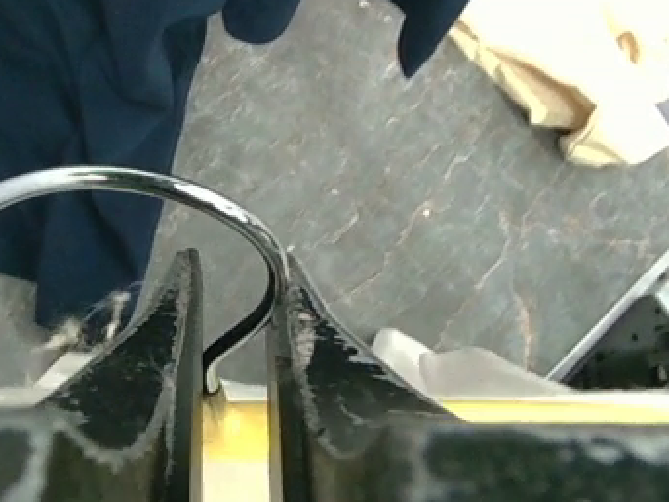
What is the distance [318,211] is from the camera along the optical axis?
0.556 meters

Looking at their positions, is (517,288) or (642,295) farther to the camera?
(642,295)

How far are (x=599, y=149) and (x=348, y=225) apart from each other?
24.6 cm

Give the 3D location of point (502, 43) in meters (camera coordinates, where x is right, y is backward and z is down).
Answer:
(0.143, -0.653, -0.177)

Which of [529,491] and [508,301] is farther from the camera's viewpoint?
[508,301]

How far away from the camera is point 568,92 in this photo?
2.139ft

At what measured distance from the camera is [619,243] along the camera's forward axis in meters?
0.691

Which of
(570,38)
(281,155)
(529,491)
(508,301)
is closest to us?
(529,491)

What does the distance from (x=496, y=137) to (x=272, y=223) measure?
0.762 ft

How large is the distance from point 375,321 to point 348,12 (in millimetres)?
255

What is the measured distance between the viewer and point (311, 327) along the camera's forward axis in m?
0.105

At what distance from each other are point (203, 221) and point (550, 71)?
327mm

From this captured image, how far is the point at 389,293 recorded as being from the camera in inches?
22.23

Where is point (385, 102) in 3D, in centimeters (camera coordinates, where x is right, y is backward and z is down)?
(4.0, -61.2, -12.0)

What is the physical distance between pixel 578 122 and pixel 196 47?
35.7 centimetres

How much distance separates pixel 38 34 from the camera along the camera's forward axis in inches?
17.50

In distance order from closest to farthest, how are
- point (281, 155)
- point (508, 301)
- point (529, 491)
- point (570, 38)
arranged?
point (529, 491) → point (281, 155) → point (508, 301) → point (570, 38)

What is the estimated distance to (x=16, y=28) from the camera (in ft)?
1.434

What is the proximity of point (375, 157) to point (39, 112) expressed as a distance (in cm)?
25.6

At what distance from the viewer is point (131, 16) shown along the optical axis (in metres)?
0.367

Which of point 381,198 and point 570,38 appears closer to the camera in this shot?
point 381,198

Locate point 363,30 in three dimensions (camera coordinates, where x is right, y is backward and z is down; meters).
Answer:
(0.024, -0.623, -0.183)

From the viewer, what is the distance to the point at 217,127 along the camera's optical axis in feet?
1.755
